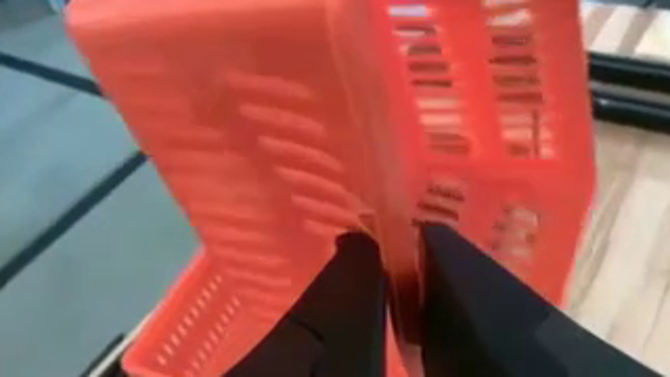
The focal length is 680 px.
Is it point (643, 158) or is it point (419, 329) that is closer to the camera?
point (419, 329)

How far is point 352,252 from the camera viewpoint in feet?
0.312

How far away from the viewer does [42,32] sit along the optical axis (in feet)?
10.536

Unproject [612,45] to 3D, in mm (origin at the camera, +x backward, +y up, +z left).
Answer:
(-679, 146, -282)

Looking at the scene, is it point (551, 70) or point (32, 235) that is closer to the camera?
point (551, 70)

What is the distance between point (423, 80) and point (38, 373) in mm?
1706

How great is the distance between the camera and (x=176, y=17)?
9.1 centimetres

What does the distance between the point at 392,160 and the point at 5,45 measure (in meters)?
3.554

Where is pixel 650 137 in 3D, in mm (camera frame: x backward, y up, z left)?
(-578, 44, -270)

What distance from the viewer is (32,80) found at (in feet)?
9.357

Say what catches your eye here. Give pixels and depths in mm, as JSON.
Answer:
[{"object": "orange basket", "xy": [390, 210], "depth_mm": 97}]

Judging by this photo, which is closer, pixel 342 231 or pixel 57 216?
pixel 342 231

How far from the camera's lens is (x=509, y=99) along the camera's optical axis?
21.0cm

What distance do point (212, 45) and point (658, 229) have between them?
49.2 cm

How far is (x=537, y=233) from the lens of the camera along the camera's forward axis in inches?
8.49

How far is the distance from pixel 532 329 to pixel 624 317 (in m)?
0.433

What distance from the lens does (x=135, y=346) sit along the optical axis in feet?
1.284

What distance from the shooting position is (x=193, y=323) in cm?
41.8
